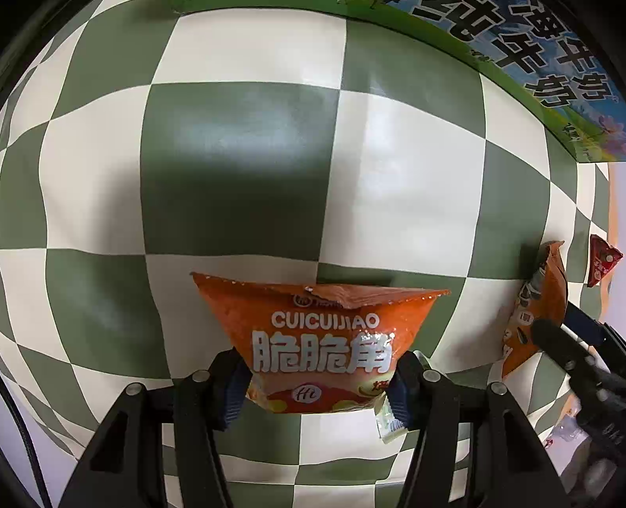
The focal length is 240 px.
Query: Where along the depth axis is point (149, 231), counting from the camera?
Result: Looks like 9.2 centimeters.
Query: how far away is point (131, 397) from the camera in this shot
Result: It's about 5.8 centimeters away.
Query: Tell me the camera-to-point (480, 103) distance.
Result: Roughly 9.0 centimeters.
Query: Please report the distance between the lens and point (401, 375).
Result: Roughly 8.1 centimeters.
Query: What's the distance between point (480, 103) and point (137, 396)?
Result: Roughly 20.9 centimeters in a straight line.
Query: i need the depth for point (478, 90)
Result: Depth: 8.8 centimeters.
